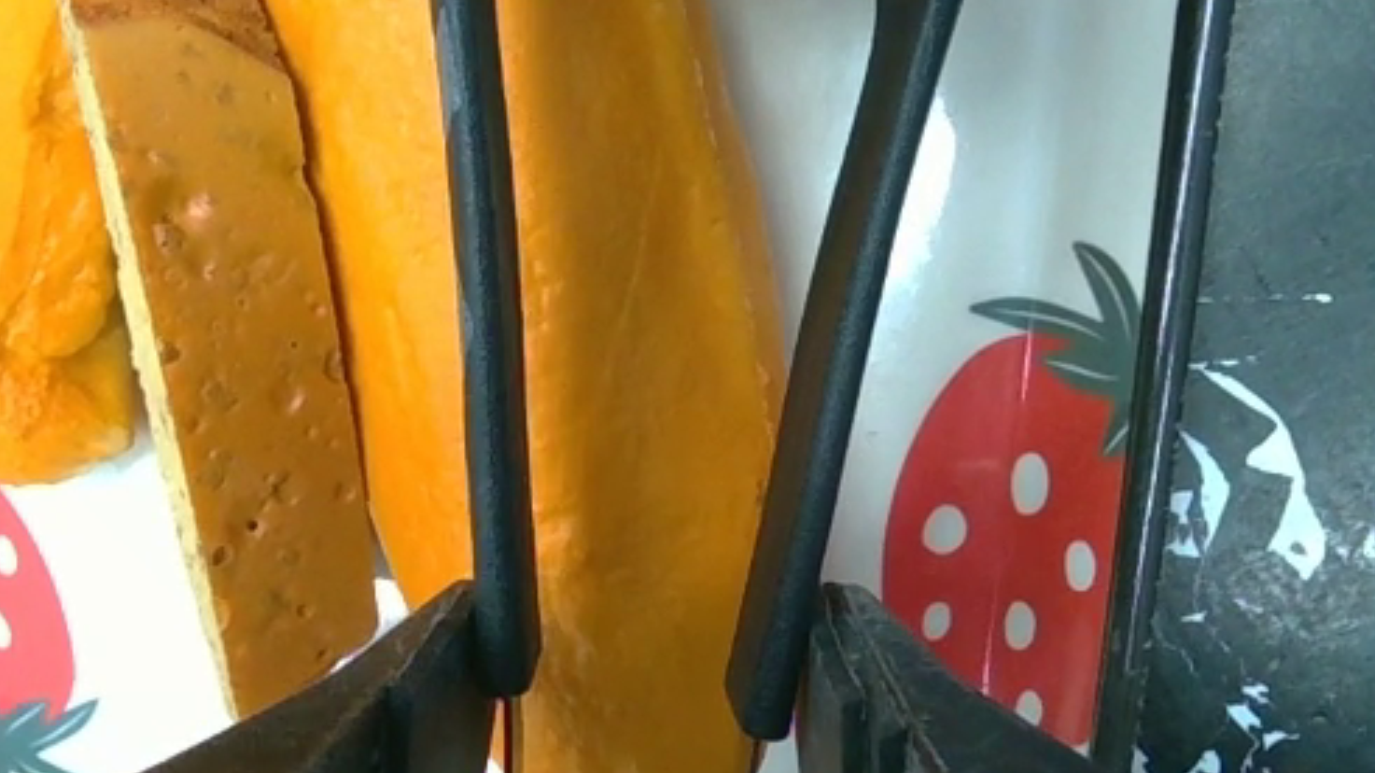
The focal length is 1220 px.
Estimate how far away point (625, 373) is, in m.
0.152
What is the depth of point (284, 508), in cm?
16.7
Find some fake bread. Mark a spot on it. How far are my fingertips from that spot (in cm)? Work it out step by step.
Where the fingertips would meet: at (645, 609), depth ≈ 14.9 cm
Fake bread: at (189, 99), depth ≈ 15.0 cm
Ahead = object depth - fingertip depth = 15.0 - 14.9 = 0.1 cm
Right of the fingertips ≈ -5.7 cm
Down from the fingertips ≈ -6.3 cm
Total distance = √(ahead² + right² + down²) = √(0.1² + (-5.7)² + (-6.3)²) = 8.5 cm
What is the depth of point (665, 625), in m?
0.158
